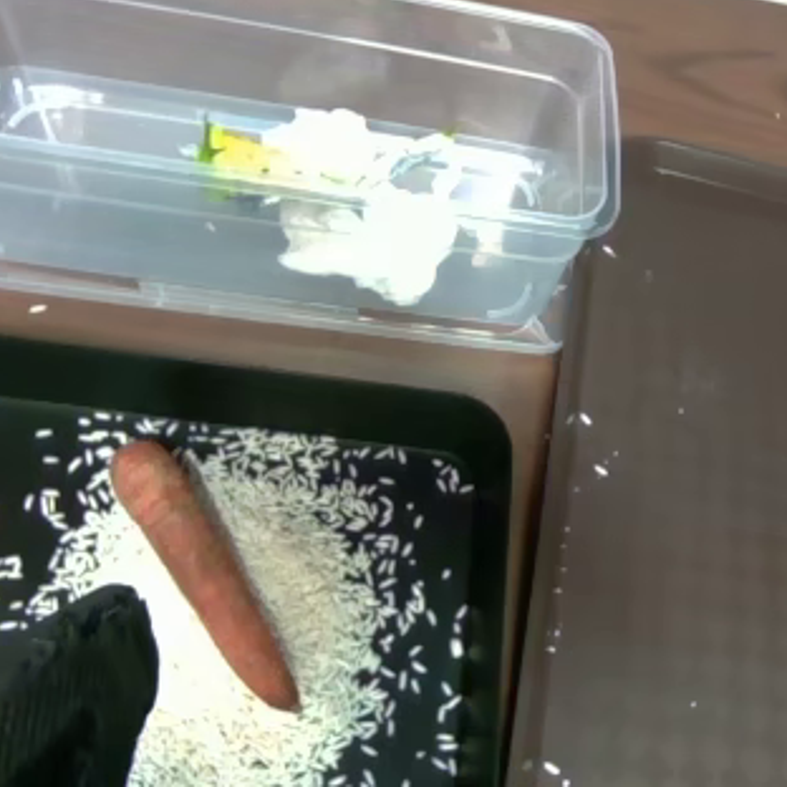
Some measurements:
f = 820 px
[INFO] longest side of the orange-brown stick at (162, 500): 12.3cm.
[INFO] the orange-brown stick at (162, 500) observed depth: 31.8cm.
